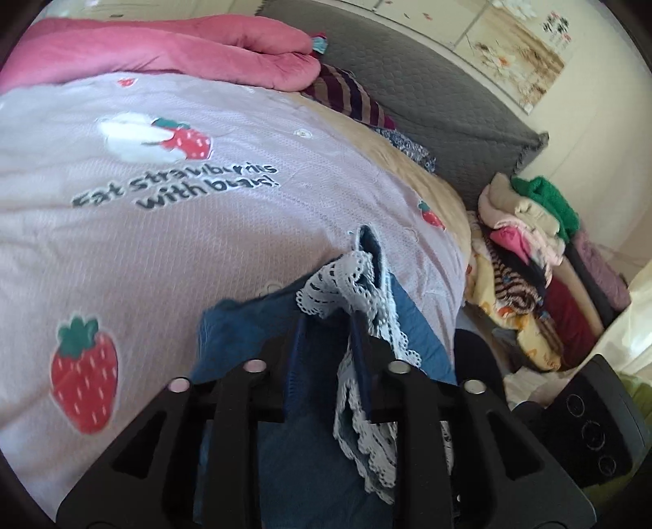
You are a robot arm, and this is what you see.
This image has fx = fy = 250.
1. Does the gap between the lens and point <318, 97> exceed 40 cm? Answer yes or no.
Yes.
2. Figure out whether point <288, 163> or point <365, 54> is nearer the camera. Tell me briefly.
Point <288, 163> sits closer.
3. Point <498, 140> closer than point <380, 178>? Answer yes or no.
No.
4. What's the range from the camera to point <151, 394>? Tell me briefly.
Roughly 10.3 cm from the viewpoint.
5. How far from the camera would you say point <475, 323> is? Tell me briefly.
About 73.1 cm.
